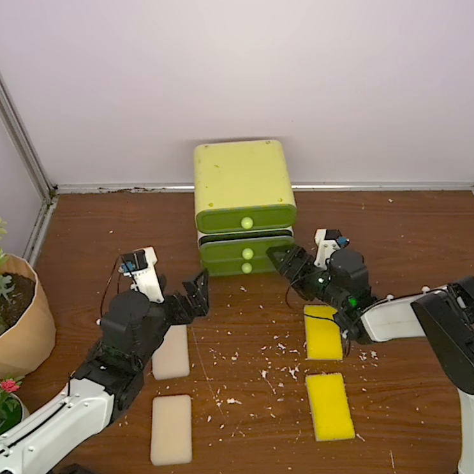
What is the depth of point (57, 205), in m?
1.23
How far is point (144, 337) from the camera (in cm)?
66.2
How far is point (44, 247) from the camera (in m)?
1.14
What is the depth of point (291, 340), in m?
0.96
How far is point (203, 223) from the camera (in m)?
0.91
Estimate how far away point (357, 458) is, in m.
0.82
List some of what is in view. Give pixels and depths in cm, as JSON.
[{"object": "tan paper flower pot", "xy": [26, 346], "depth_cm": 79.2}]
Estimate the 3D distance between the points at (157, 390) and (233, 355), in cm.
16.3
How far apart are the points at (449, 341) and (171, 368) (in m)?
0.54
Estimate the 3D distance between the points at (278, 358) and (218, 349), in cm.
12.3
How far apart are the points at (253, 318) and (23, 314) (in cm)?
45.1
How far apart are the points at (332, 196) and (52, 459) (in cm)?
89.4
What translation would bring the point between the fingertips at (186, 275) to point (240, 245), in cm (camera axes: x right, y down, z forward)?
9.8, -5.2, 11.1
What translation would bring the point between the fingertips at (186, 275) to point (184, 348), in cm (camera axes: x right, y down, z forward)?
-1.6, 15.4, 9.0
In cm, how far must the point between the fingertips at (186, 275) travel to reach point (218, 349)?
19.8
